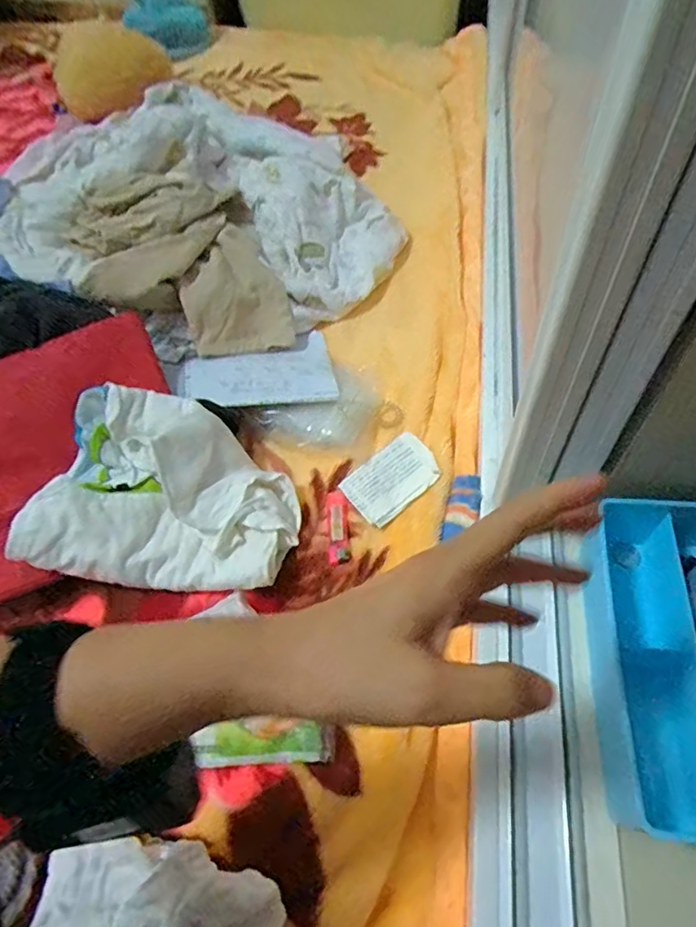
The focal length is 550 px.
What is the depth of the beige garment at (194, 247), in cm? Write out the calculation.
Opposite edges: (74, 215), (296, 331)
Physical size ≈ 31.8 cm
Size in the image = √((296 - 74)² + (331 - 215)²) = 250 px
Depth = focal length × physical size / size in the image = 550 × 31.8 / 250 = 70.0 cm
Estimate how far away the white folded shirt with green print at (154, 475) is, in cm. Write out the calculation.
Opposite edges: (11, 522), (301, 520)
Physical size ≈ 29.0 cm
Size in the image = √((301 - 11)² + (522 - 520)²) = 290 px
Depth = focal length × physical size / size in the image = 550 × 29.0 / 290 = 55.0 cm
